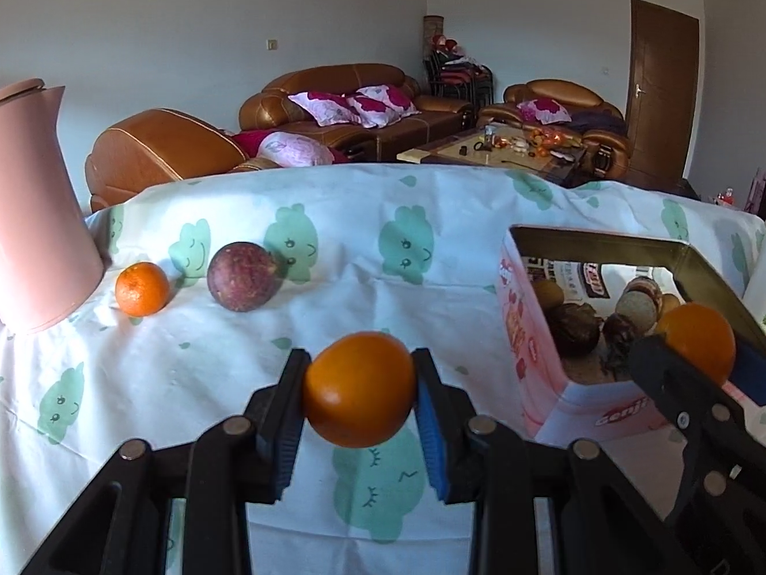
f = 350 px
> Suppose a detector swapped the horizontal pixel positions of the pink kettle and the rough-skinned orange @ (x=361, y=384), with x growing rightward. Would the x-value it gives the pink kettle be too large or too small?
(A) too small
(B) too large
(B) too large
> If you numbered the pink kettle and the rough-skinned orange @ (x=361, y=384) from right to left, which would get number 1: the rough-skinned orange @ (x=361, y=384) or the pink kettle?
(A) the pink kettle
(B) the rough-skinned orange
(B) the rough-skinned orange
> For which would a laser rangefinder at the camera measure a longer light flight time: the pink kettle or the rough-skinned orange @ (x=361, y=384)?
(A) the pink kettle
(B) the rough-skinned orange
(A) the pink kettle
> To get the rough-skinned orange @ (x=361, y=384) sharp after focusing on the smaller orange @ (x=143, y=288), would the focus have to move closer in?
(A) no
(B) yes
(B) yes
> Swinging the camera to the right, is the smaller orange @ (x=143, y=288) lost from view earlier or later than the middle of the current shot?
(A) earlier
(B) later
(A) earlier
